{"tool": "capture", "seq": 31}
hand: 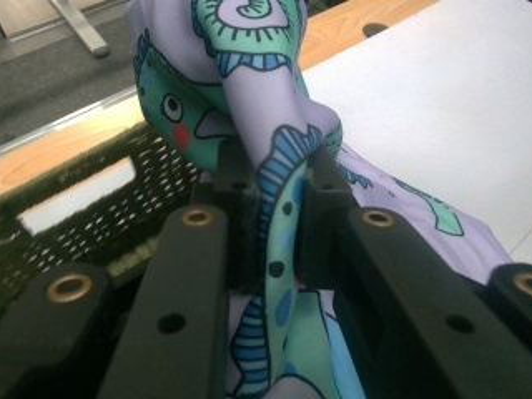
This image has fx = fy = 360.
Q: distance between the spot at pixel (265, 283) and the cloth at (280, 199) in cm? 2.1 centimetres
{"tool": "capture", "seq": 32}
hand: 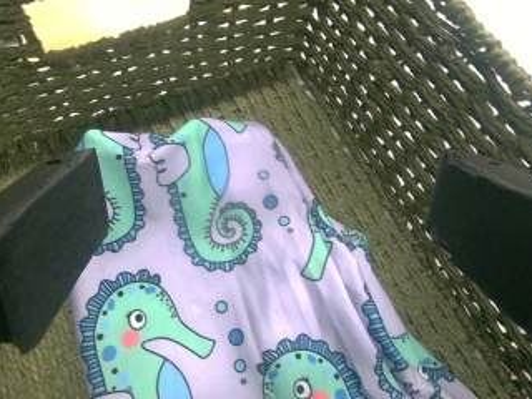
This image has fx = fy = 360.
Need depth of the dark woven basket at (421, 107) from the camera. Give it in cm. 19.3 centimetres
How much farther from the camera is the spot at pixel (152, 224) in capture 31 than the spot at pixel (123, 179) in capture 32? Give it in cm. 13.9 centimetres
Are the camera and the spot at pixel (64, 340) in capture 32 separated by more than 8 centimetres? yes
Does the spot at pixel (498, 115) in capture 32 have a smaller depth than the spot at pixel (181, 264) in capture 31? no
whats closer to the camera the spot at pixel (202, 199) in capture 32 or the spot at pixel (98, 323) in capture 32 the spot at pixel (98, 323) in capture 32
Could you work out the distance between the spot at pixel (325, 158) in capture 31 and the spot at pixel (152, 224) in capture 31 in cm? 25.1 centimetres
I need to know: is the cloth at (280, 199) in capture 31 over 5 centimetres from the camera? yes
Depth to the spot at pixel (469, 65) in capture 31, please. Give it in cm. 50.3 centimetres
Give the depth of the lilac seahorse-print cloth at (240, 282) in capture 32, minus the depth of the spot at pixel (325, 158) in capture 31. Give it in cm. 9.1 centimetres
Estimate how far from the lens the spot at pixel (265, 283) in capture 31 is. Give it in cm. 9.0 centimetres
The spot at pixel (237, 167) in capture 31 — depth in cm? 9.3 centimetres
